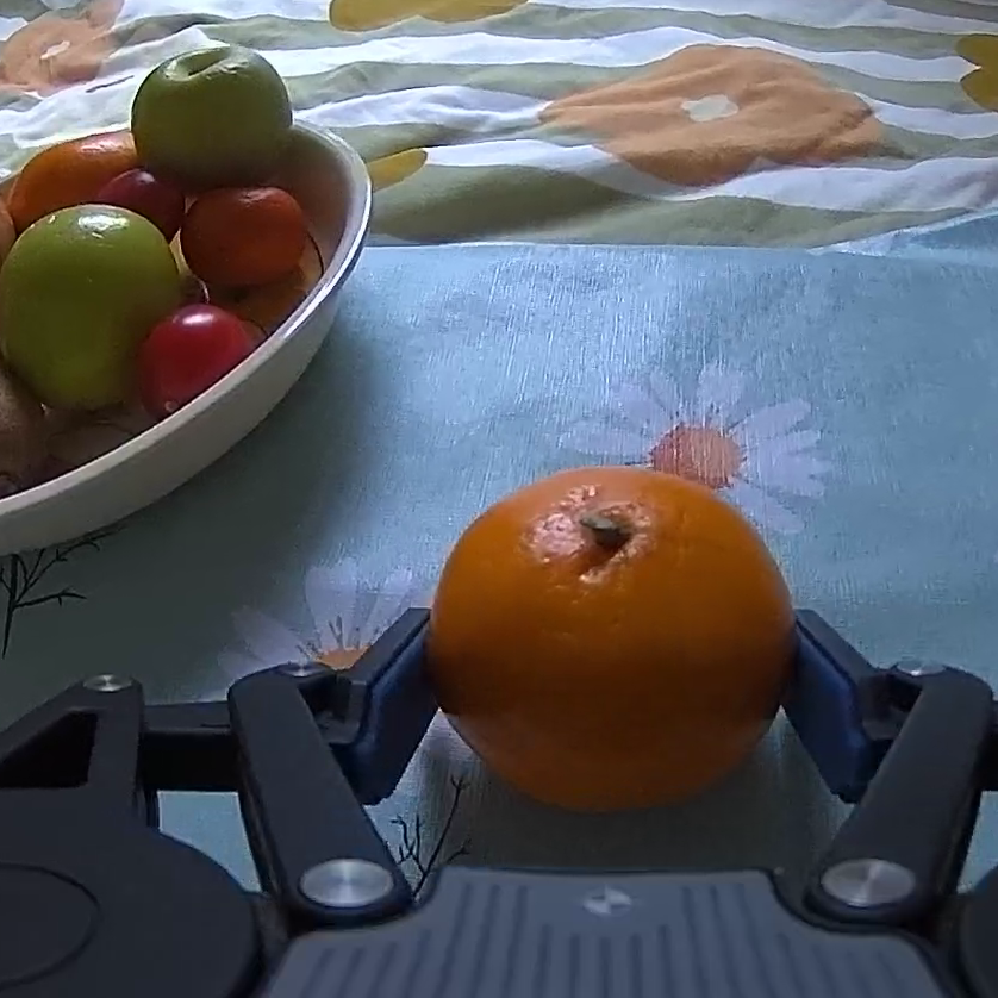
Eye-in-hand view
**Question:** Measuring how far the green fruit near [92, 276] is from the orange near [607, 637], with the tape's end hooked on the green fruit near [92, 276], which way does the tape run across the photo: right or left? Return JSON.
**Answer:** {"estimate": "right"}

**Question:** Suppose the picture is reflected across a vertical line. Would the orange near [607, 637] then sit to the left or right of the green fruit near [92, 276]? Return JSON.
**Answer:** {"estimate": "left"}

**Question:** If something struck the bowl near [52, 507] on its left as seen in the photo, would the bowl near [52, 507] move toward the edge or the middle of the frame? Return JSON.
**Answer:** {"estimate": "the middle"}

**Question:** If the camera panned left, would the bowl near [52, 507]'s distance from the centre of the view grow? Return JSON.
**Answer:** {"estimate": "no"}

